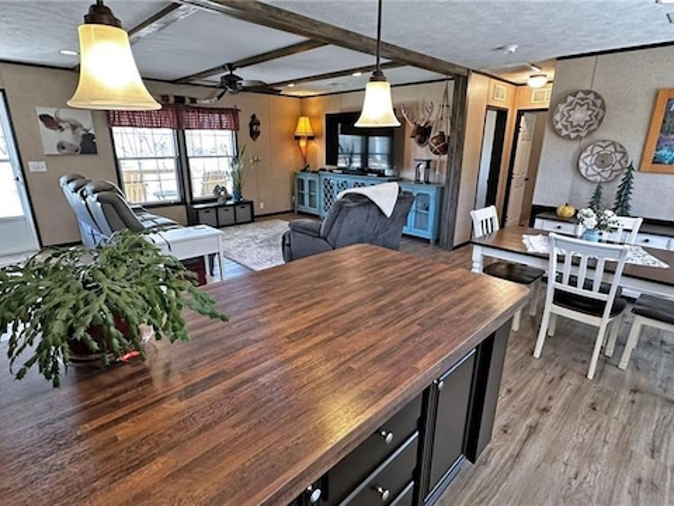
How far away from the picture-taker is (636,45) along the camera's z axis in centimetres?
321

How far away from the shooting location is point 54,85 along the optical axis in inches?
183

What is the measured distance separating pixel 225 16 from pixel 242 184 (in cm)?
420

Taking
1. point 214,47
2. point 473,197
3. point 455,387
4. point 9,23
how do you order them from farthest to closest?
point 473,197
point 214,47
point 9,23
point 455,387

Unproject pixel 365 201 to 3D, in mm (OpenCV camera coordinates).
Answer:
(285, -499, 3438)

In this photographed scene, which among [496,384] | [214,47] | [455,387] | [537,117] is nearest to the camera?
[455,387]

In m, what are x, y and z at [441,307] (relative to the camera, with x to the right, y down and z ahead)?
(0.39, 0.20, 1.32)

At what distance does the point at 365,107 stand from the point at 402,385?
1.60 metres

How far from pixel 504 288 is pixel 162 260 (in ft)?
4.24

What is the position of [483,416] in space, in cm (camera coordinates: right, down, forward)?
(64, 71, 151)

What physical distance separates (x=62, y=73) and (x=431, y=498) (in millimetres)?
6143

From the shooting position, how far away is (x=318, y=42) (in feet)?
10.6

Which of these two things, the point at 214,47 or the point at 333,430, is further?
the point at 214,47

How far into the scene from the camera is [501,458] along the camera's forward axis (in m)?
1.73

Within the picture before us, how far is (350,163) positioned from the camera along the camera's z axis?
253 inches

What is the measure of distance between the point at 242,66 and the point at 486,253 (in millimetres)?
3588

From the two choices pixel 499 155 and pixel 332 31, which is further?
pixel 499 155

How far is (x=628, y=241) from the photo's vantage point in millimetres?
2785

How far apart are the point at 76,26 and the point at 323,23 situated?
6.58 ft

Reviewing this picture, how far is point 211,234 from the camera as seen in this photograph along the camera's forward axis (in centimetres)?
335

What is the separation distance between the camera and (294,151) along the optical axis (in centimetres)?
741

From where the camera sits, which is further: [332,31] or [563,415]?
[332,31]

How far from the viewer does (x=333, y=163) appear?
678 centimetres
